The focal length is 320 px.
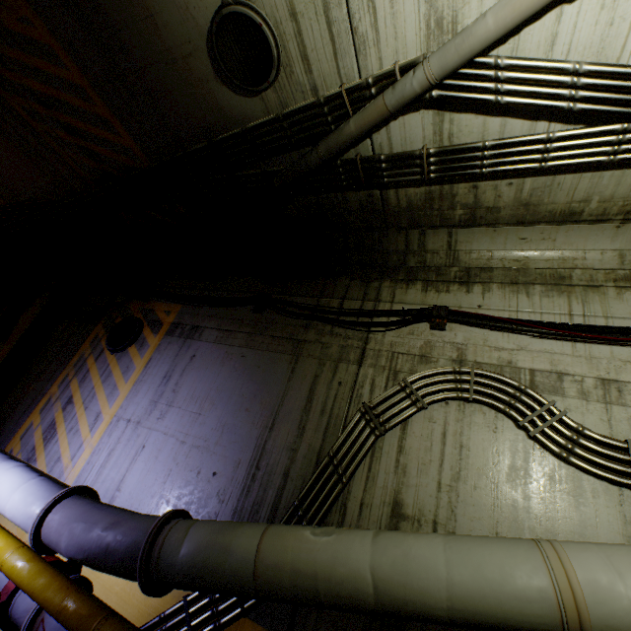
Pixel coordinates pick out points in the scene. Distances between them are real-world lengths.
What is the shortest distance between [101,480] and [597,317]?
23.2 ft

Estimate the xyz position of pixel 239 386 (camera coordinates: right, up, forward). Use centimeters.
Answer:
(-118, -110, 486)

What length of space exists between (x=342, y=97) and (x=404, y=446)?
160 inches

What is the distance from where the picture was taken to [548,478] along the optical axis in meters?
3.10

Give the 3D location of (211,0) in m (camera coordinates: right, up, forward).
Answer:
(-1.09, 3.31, 3.31)

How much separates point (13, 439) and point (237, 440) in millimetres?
4673

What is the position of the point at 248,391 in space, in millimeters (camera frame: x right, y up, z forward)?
(-1002, -1150, 4750)

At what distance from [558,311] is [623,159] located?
1727 millimetres

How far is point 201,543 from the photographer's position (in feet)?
8.59

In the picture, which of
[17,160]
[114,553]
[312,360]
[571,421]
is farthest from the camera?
[17,160]

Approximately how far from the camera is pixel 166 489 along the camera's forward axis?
4.29 metres

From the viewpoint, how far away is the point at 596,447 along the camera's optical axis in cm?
305

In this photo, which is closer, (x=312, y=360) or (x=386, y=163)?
(x=386, y=163)

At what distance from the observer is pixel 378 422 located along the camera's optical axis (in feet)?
12.5

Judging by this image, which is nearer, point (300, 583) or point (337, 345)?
point (300, 583)

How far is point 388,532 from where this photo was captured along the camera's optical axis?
2381mm

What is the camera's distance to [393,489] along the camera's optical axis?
3.46 meters

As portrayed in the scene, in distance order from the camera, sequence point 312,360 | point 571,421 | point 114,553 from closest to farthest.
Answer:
point 114,553 < point 571,421 < point 312,360

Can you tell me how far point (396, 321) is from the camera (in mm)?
4539

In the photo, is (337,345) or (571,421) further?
(337,345)

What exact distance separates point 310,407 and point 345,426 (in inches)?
22.2

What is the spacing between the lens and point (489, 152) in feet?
11.9

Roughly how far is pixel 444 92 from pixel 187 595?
6008 mm
